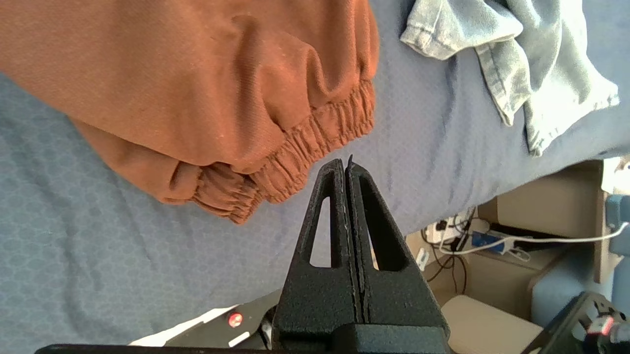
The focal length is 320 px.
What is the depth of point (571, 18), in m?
0.452
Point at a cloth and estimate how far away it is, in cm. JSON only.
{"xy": [213, 91], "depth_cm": 15.5}
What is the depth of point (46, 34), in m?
0.130
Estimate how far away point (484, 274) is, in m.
1.284
